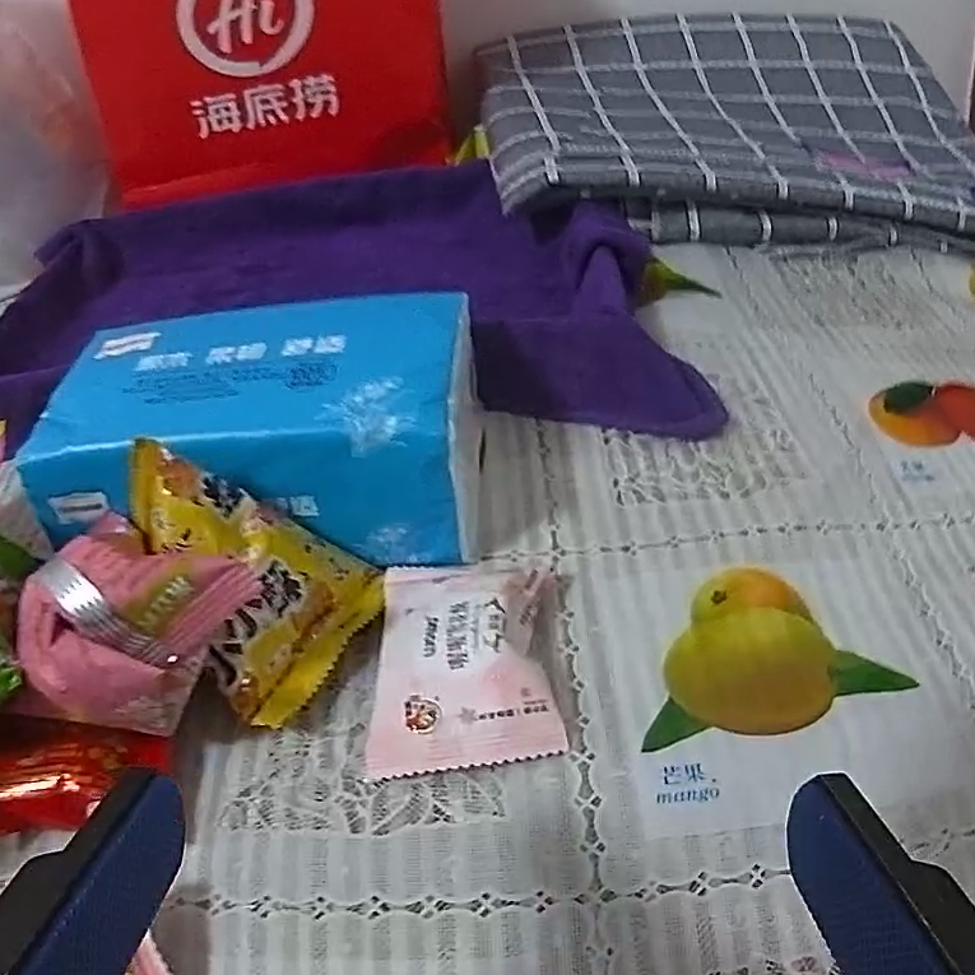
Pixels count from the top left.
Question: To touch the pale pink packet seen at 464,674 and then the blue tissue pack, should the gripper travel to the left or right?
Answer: left

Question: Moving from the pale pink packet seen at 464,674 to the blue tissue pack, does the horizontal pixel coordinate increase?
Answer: no

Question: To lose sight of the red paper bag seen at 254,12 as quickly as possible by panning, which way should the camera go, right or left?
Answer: right

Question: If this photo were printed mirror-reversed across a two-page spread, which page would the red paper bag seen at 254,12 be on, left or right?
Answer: right

